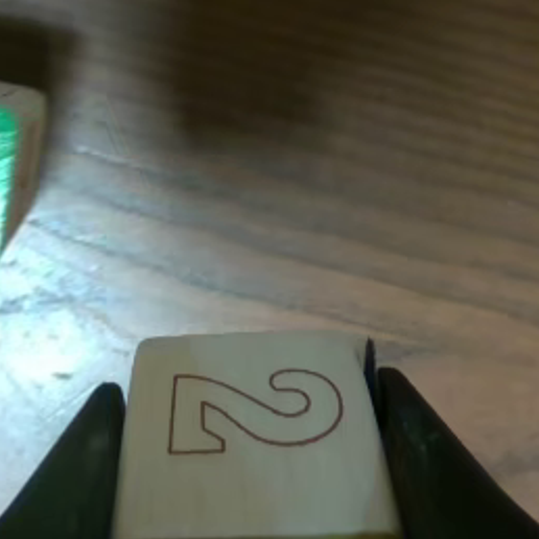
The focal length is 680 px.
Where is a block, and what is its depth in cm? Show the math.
Location: (255, 489)
Edges: (122, 452), (381, 452)
Apparent size = 381 - 122 = 259 px
Physical size ≈ 2.9 cm
Depth = focal length · physical size / apparent size = 680 · 2.9 / 259 = 7.6 cm
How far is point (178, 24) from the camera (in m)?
0.143
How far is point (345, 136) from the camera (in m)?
0.153
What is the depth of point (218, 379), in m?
0.086
